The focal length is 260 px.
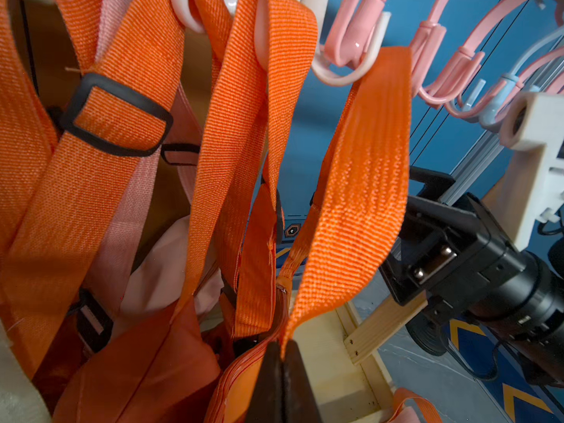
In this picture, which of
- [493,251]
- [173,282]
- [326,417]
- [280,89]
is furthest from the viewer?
[326,417]

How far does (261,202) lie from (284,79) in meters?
0.076

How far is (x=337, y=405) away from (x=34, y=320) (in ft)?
1.557

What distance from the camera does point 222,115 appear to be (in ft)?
0.417

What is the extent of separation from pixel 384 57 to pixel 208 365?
0.750 feet

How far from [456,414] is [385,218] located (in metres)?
0.675

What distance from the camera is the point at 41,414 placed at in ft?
0.587

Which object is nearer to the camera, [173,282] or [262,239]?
[262,239]

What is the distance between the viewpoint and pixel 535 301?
0.557ft

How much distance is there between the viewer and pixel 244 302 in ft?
0.841

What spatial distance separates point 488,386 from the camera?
67.2cm

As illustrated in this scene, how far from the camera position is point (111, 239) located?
17.6 centimetres

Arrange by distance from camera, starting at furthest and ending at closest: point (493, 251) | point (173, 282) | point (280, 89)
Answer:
point (173, 282), point (493, 251), point (280, 89)

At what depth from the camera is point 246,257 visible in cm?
21.9

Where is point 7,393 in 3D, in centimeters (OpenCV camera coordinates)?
(-16.8, 10.4, 16.3)

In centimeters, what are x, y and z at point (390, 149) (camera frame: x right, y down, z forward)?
(4.3, -2.3, 10.4)

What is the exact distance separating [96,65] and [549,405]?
93.5 centimetres

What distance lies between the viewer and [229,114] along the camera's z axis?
0.423 feet

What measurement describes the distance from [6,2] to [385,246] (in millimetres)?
153

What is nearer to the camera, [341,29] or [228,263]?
[341,29]

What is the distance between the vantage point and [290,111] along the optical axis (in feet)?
0.442

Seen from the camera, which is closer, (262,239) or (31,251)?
(31,251)

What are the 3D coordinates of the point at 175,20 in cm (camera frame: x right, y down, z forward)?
(-5.2, -8.8, 12.8)
